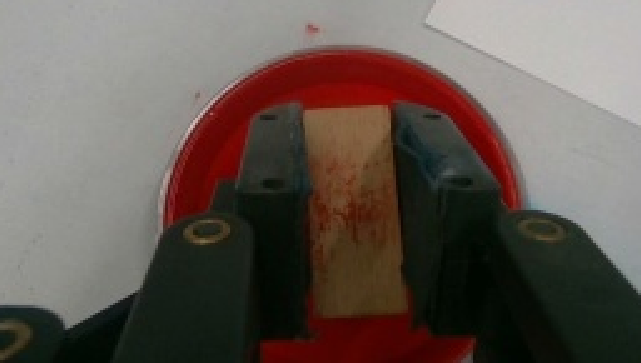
Give the 3D distance separating point <409, 296> and point <406, 158>. Answer in a sentence. -> I'd say 25 mm.
Which is further into the scene, the small wooden stamp block at <356, 209> or point <471, 214>? Tell me briefly. -> The small wooden stamp block at <356, 209>.
Camera distance of point <514, 131>? Tell me briefly. -> About 133 mm from the camera.
At what distance from the camera does point <53, 236> appear? Answer in a sentence. -> That's 133 mm.
Need the closer of point <409, 296> and point <231, 276> to the camera. Answer in a sentence. -> Point <231, 276> is closest.
Tell me how far it is between the small wooden stamp block at <356, 209> and point <246, 219>. Tell me briefly. -> Close to 28 mm.
How far back from the lens is point <406, 158>? Answer in a sentence. -> It's about 96 mm away.
